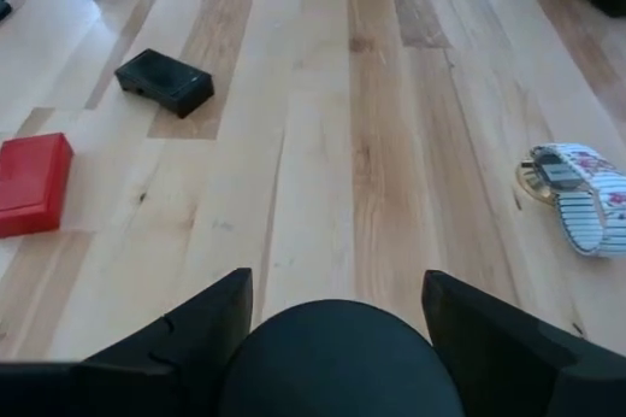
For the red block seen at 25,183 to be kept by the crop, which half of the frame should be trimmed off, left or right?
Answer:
right
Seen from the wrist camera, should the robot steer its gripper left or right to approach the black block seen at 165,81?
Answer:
left
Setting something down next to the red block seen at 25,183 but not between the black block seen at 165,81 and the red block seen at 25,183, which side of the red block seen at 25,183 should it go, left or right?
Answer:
left
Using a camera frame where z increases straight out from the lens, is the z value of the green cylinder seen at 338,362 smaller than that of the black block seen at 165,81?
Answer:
yes
